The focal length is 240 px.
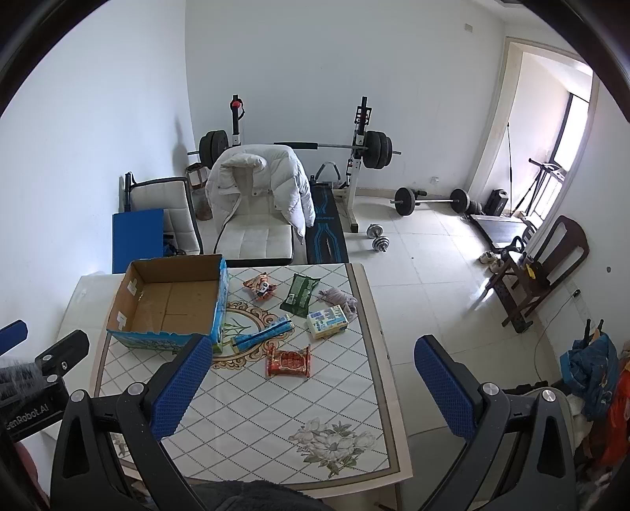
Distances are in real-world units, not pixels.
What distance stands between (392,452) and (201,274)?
2.359 feet

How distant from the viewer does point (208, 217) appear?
6.764ft

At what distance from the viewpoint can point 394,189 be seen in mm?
2405

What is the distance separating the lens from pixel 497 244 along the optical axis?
6.513 feet

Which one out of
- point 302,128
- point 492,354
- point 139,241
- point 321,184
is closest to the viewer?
point 139,241

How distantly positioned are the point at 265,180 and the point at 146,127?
0.887 m

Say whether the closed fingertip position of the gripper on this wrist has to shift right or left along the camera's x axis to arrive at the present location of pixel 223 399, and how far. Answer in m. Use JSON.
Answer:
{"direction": "left", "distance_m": 0.211}

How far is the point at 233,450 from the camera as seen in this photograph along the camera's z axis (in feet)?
1.332

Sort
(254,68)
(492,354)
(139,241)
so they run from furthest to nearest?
(254,68) > (492,354) > (139,241)

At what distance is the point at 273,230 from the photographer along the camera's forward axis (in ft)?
4.421

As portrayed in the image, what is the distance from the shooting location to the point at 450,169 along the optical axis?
219.9 cm

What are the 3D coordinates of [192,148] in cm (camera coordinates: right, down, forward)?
(-109.4, -107.7, 183.3)

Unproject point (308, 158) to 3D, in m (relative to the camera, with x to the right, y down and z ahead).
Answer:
(-0.030, -0.984, 2.059)

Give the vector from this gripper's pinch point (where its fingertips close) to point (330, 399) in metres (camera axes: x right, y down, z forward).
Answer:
(0.041, 0.278, 0.380)

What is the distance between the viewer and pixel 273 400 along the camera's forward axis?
19.67 inches

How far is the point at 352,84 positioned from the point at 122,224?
192.8 cm

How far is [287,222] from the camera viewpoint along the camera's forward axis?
4.579ft

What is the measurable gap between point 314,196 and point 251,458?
1897 millimetres

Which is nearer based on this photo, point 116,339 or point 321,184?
point 116,339

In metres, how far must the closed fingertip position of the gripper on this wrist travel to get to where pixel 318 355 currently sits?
0.496

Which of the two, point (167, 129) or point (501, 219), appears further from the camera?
point (501, 219)

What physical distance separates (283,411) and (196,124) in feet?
7.372

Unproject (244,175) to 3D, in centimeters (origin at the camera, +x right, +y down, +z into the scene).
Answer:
(-37.6, -51.0, 124.9)

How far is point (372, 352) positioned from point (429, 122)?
2.223m

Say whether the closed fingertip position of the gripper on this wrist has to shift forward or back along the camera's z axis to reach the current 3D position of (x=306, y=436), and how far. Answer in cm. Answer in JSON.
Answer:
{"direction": "forward", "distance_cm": 31.7}

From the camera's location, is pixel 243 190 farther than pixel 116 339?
Yes

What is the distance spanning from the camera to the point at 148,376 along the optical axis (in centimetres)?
49.2
